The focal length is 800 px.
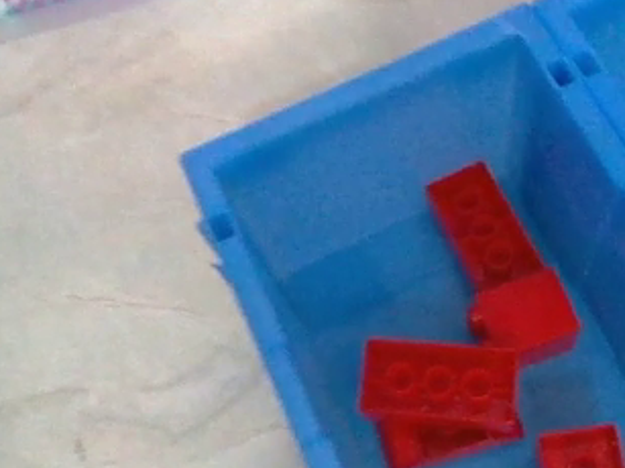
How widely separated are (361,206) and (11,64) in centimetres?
24.9

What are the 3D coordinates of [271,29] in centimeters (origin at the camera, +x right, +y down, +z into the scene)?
(-2.3, -11.8, 47.8)

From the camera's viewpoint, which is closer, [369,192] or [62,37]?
[369,192]

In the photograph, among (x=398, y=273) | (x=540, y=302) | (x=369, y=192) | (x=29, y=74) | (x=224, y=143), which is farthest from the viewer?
(x=29, y=74)

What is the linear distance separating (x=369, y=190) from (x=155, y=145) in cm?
14.4

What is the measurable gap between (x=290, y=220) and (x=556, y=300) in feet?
0.41

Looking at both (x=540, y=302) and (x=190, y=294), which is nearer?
(x=540, y=302)

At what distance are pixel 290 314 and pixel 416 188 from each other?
8.9cm

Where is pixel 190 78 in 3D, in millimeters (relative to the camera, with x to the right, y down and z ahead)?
(-69, -88, 472)

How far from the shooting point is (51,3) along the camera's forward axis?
0.53 m

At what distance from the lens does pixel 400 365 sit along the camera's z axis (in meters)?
0.33

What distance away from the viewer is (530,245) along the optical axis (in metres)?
0.36

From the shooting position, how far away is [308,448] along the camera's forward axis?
0.26m

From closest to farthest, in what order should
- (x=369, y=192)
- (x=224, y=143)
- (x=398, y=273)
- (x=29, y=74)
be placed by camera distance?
(x=224, y=143) < (x=369, y=192) < (x=398, y=273) < (x=29, y=74)

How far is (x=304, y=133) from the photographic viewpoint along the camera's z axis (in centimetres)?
31.7

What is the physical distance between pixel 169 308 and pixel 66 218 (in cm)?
8.2

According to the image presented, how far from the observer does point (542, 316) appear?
342 mm

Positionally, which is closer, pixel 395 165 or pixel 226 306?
pixel 395 165

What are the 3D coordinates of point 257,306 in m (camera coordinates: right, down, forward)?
(-0.019, 0.026, 0.285)

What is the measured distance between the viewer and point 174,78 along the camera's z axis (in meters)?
0.47

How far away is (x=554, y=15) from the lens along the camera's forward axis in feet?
1.03

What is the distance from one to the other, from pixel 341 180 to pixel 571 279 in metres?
0.12

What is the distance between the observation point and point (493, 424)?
321 millimetres
